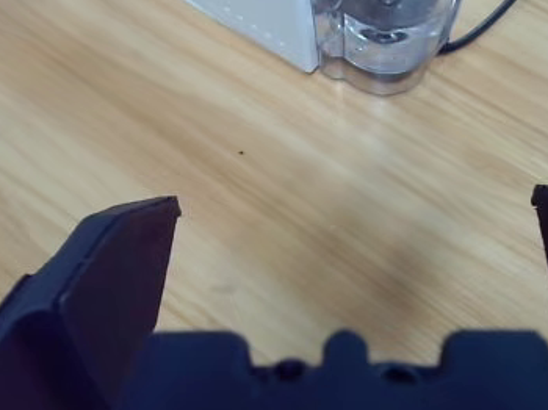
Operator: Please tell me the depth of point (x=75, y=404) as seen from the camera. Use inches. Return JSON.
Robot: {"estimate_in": 3.4}
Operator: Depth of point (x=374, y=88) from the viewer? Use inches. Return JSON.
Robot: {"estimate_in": 12.3}
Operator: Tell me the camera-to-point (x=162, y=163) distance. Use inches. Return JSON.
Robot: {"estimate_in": 12.8}
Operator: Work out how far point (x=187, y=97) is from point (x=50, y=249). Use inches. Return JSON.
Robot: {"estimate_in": 5.2}
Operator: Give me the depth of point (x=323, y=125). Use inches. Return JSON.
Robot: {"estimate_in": 12.5}
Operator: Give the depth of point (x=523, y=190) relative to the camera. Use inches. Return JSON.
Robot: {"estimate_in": 11.0}
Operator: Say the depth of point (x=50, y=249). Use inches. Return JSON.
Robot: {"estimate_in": 12.4}
